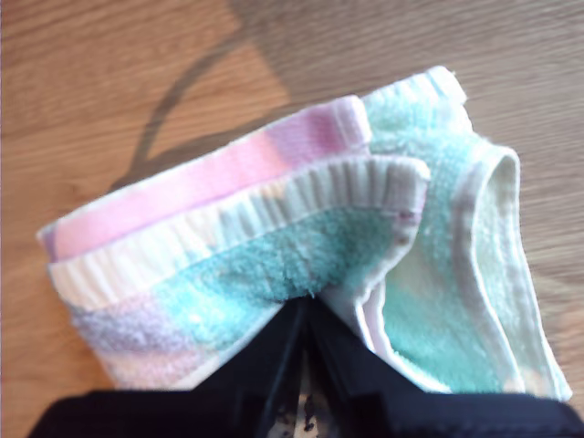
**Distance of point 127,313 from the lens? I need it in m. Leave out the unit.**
0.102

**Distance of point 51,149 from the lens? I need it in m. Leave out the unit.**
0.130

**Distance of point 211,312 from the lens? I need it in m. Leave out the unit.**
0.105

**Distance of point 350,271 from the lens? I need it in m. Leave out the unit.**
0.105

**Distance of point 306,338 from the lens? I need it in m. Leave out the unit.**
0.115

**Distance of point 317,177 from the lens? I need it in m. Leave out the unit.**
0.100

